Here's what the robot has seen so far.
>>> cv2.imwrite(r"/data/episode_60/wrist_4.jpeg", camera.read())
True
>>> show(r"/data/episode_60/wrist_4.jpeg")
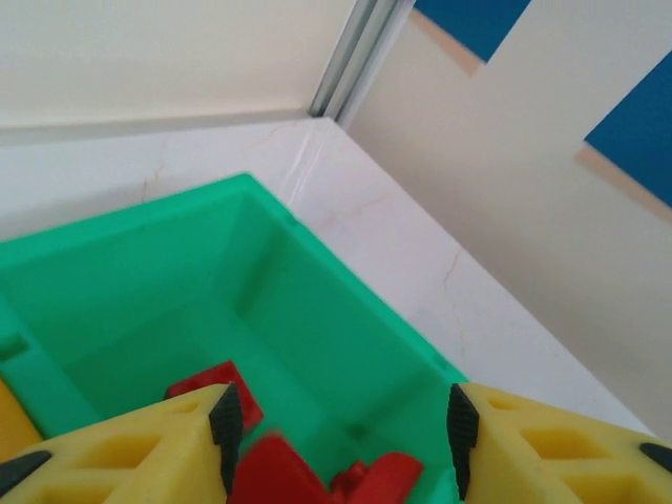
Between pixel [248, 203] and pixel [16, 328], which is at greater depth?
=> pixel [248, 203]
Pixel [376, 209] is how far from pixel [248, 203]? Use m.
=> 0.199 m
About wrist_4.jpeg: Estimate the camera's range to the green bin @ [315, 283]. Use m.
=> 0.188 m
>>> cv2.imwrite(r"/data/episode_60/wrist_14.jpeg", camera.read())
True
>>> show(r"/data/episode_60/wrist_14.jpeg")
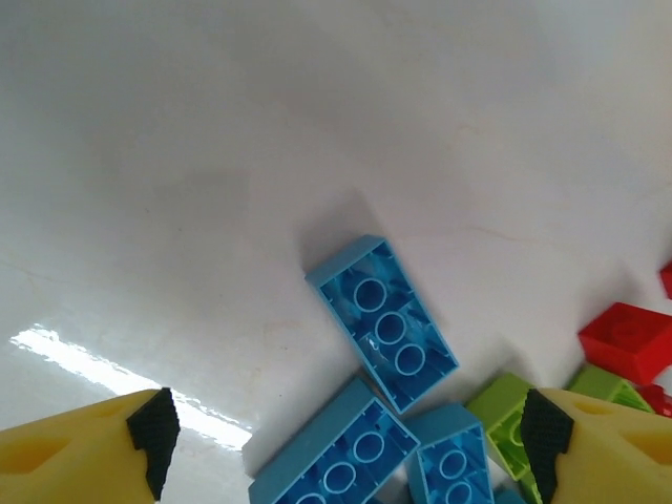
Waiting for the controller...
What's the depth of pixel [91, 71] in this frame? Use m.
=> 0.135 m
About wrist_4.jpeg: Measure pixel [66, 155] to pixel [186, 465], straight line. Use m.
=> 0.263 m
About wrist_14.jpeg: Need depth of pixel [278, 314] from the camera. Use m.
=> 0.165 m
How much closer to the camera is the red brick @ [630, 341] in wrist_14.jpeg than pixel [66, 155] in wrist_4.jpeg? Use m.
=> 0.067 m
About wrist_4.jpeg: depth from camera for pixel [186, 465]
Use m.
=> 0.065 m
